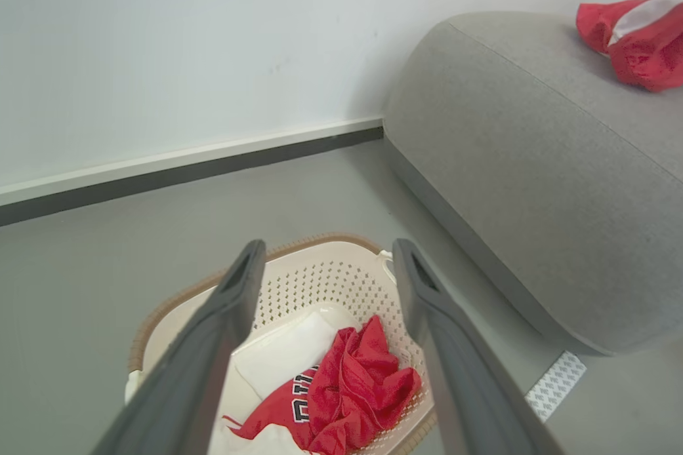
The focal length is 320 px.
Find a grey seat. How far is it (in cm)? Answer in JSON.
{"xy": [559, 187], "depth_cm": 38.0}
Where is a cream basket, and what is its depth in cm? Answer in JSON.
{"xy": [324, 279], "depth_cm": 44.2}
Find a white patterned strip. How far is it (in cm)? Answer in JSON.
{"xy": [556, 384], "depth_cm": 47.9}
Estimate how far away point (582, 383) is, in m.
0.487
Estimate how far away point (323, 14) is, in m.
0.487
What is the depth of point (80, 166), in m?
0.463
